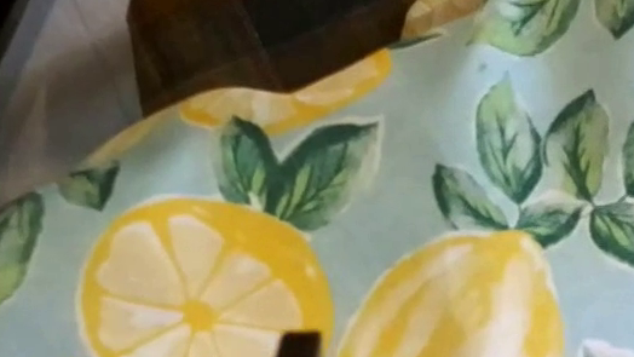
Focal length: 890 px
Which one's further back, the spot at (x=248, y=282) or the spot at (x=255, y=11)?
The spot at (x=255, y=11).
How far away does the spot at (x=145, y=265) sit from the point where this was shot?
11.5 inches.
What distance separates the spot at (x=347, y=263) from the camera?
11.7 inches.
